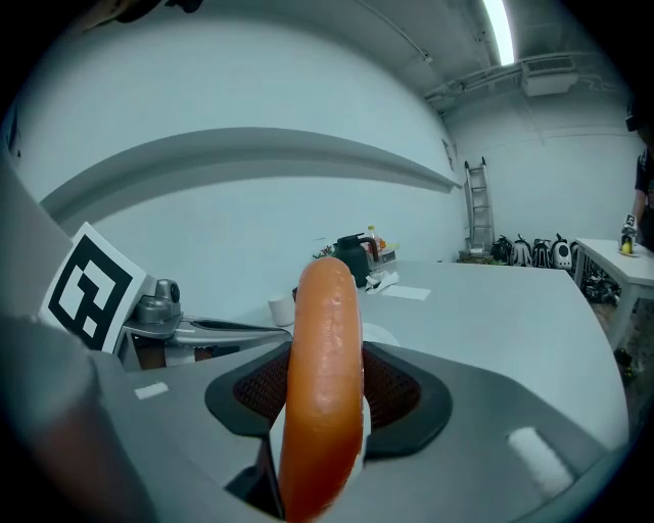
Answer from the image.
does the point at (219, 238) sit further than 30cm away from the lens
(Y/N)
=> Y
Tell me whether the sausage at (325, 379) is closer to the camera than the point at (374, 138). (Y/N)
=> Y
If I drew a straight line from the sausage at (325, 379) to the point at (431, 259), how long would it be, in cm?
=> Estimated: 188.9cm.
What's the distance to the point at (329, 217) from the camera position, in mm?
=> Around 826mm.
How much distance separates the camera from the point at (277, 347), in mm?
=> Somewhere near 87mm.
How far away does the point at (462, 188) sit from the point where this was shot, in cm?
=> Estimated at 228.5cm.
